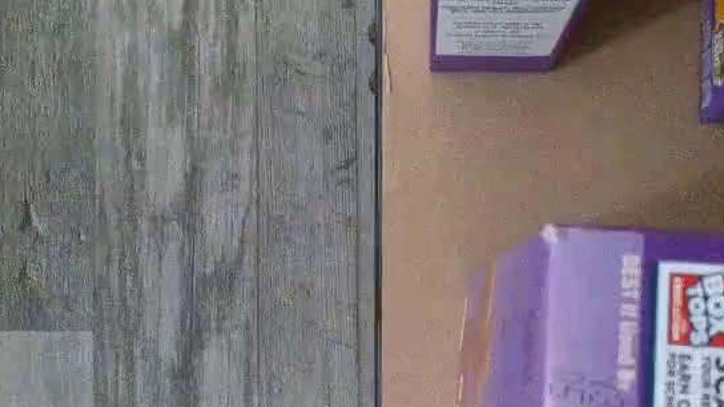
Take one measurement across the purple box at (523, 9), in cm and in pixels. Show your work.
Real size ≈ 4.5 cm
Edge pixels: (431, 9), (580, 9)
Size in pixels = 580 − 431 = 149 px
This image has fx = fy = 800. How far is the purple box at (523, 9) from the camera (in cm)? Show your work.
Depth = focal length × real size ÷ size in pixels = 800 × 4.5 ÷ 149 = 24.2 cm
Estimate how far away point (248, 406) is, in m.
0.376
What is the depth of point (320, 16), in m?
0.381
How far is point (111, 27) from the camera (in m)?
0.380
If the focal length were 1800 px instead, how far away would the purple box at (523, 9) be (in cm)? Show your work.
Depth = focal length × real size ÷ size in pixels = 1800 × 4.5 ÷ 149 = 54.4 cm
